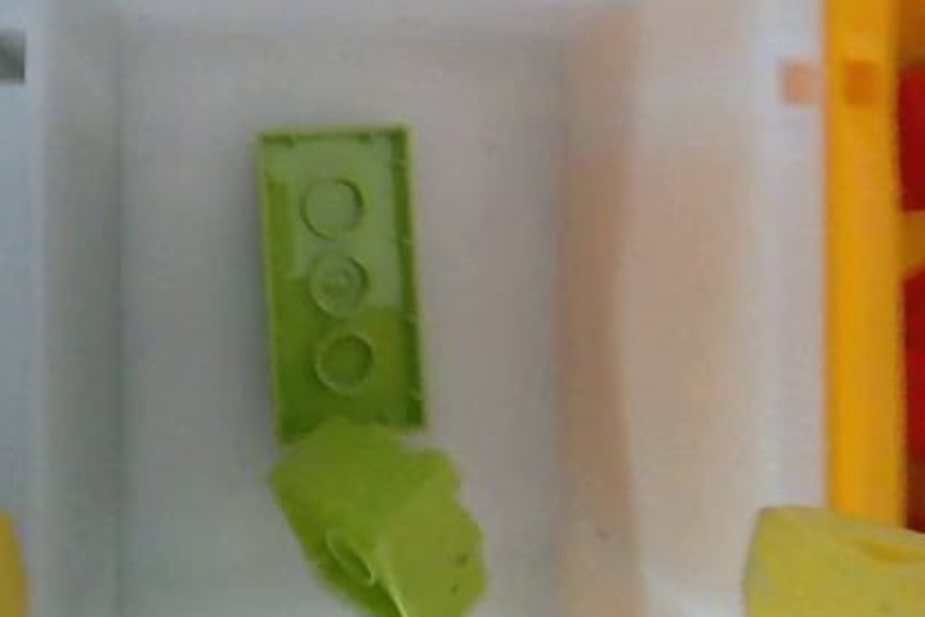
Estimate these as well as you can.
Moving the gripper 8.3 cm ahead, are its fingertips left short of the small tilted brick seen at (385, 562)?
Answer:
Nope.
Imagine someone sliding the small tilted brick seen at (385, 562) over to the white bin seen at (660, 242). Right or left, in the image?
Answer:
Right.
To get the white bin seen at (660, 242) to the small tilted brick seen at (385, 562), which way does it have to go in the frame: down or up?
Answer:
Down.
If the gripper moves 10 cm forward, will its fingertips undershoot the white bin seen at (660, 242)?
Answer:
Nope.
